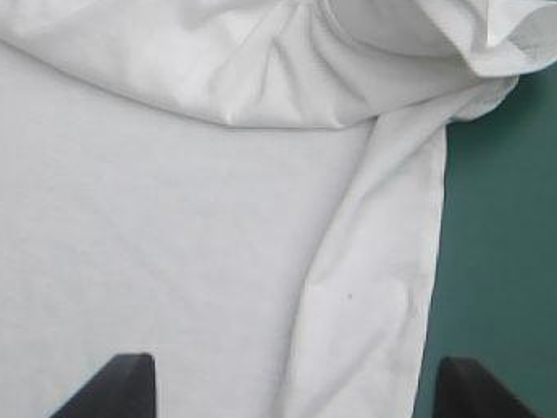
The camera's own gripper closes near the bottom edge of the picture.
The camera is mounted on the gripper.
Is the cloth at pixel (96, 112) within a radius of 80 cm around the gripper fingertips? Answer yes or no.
yes
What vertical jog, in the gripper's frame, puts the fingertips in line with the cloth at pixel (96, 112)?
4.0 cm down
